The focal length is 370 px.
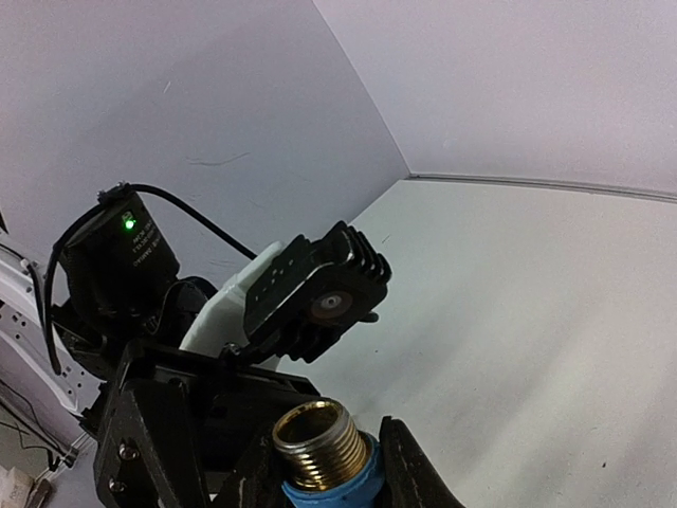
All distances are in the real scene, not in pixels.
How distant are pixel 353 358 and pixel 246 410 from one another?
34.1 centimetres

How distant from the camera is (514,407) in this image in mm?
291

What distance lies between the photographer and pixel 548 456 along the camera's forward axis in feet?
0.769

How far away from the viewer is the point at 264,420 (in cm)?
14.5

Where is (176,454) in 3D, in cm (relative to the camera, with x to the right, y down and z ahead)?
(-4.7, 6.1, 9.3)

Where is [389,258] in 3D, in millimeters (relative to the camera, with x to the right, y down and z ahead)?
(99, 7, 608)

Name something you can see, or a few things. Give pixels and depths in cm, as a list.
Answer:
- black cylindrical motor [110,259]: 16.6 cm
- green light [128,223]: 17.2 cm
- white bracket [217,312]: 15.1 cm

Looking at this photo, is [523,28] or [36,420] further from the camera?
[36,420]

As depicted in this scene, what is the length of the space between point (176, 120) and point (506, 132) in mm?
600

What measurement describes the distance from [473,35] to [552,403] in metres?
0.524

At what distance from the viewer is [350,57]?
2.430 ft

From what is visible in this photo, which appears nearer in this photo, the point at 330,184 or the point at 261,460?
the point at 261,460

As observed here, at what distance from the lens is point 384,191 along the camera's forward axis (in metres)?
0.865

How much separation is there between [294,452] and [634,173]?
58.3 cm

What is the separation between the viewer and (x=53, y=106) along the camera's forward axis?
488 millimetres

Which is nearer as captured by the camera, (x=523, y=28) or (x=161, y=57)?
(x=523, y=28)

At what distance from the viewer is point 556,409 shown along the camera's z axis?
263mm

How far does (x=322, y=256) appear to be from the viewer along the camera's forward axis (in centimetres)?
12.0
